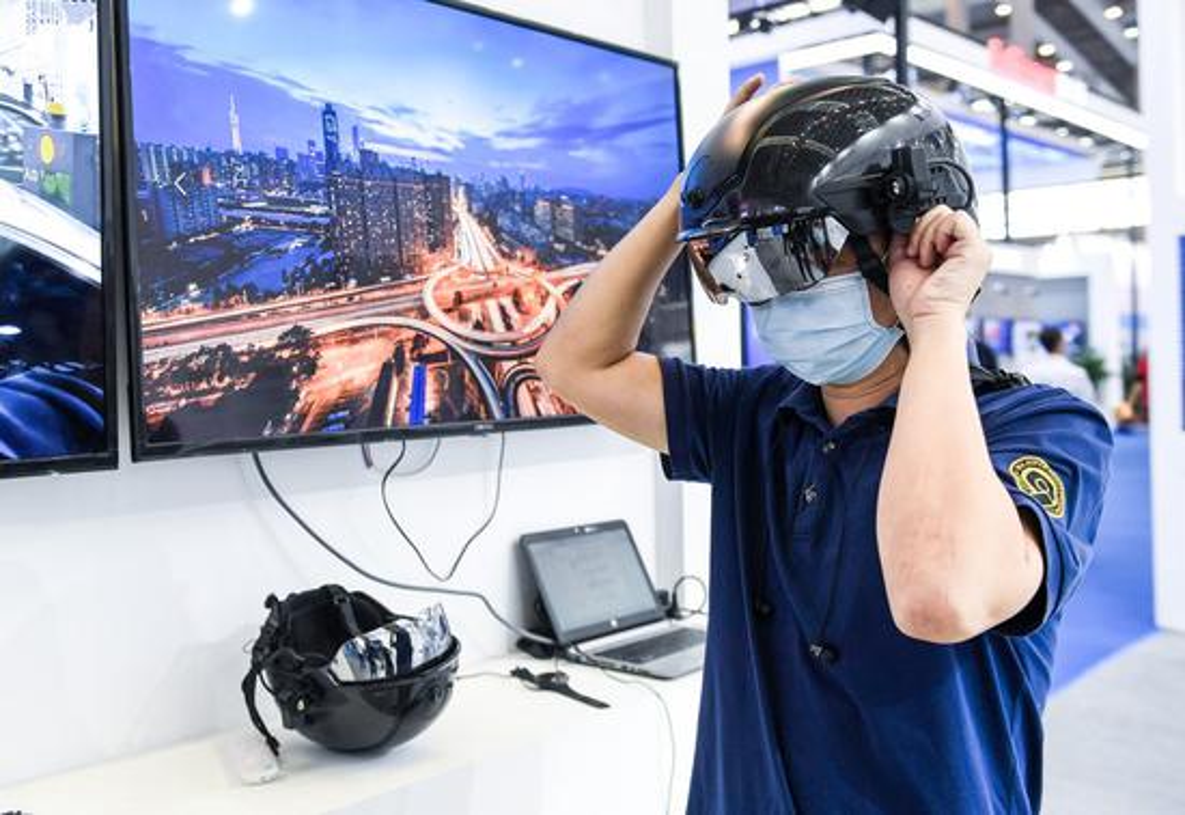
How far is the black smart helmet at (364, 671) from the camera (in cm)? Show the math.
Opposite edges: (247, 669), (458, 669)
Real span: about 33.1 cm
Apparent span = 458 - 247 = 211 px
Focal length: about 1010 px
Depth = focal length * real span / apparent span = 1010 * 33.1 / 211 = 158.4 cm
